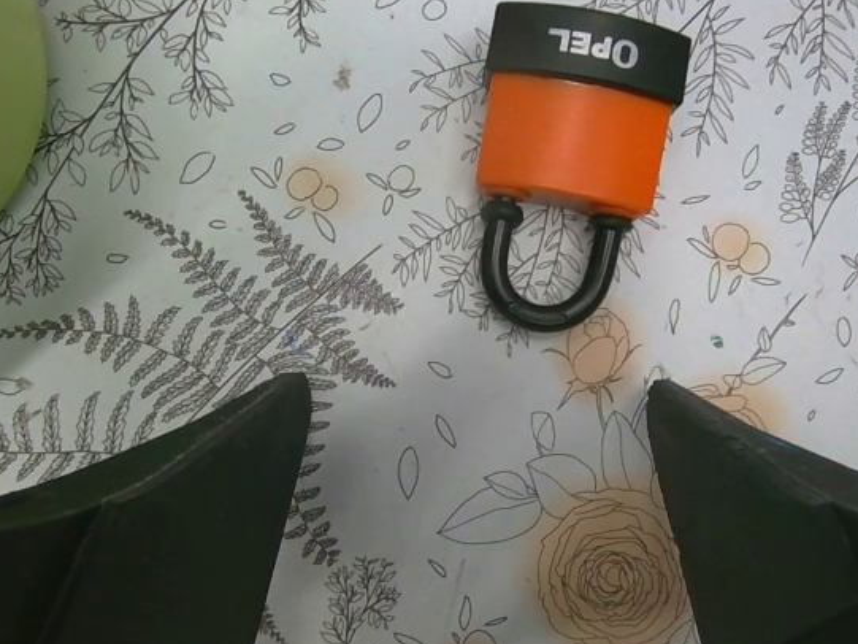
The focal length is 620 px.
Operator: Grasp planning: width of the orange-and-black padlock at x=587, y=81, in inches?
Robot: 1.6 in
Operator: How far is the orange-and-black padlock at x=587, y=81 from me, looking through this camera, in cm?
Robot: 13.6 cm
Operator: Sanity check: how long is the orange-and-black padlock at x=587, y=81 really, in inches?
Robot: 2.8 in
